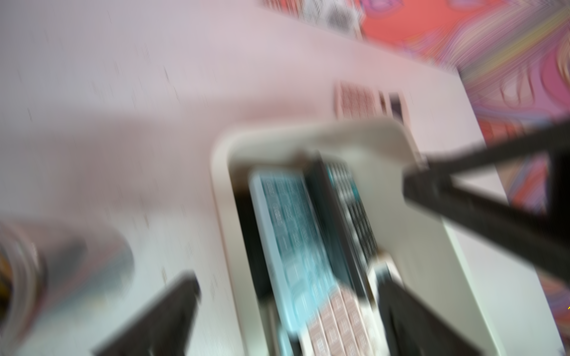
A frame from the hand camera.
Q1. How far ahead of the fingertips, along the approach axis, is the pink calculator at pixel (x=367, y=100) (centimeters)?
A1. Approx. 36.1 cm

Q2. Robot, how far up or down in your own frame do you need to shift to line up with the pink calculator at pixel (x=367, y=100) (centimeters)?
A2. 3.1 cm up

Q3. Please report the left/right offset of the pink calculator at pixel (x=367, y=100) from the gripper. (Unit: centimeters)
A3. 16.7 cm to the right

